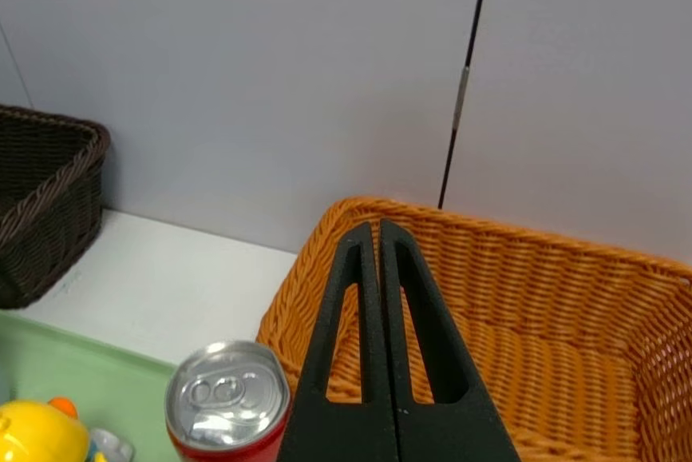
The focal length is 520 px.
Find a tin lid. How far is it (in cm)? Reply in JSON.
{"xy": [228, 394], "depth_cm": 22.1}
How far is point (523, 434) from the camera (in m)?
0.280
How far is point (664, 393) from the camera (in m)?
0.357
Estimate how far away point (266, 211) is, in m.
0.490
